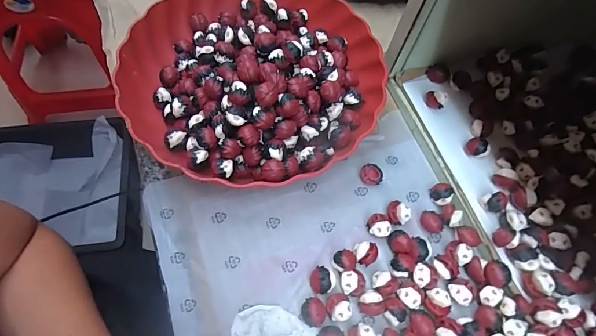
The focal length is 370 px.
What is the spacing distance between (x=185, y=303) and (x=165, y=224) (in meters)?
0.07

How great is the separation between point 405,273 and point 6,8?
0.96 metres

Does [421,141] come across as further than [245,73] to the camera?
Yes

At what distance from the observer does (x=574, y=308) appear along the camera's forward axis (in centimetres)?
28.3

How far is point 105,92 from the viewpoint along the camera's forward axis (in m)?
1.00

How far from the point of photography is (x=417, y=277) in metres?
0.30

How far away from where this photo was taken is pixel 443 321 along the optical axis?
287 mm

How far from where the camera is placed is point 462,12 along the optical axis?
1.076 feet

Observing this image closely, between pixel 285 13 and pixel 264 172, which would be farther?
pixel 285 13

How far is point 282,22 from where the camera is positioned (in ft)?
1.25

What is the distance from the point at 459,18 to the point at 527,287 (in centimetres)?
23.0

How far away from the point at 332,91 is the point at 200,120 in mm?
119

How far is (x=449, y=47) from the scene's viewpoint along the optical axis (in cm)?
36.3

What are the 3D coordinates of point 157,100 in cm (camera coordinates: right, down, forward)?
(-13.5, -6.5, 34.5)

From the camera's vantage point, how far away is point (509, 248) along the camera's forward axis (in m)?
0.30

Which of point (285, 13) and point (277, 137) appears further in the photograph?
point (285, 13)

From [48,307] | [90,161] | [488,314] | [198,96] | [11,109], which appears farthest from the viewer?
[11,109]

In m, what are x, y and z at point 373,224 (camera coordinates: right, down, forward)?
(0.064, 0.048, 0.318)

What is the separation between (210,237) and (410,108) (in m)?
0.23

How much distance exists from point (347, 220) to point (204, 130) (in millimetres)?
146

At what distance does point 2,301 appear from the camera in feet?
0.83

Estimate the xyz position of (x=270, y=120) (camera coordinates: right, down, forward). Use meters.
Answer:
(-0.022, -0.038, 0.295)

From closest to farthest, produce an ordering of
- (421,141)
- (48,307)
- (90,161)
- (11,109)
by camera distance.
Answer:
(48,307) → (421,141) → (90,161) → (11,109)
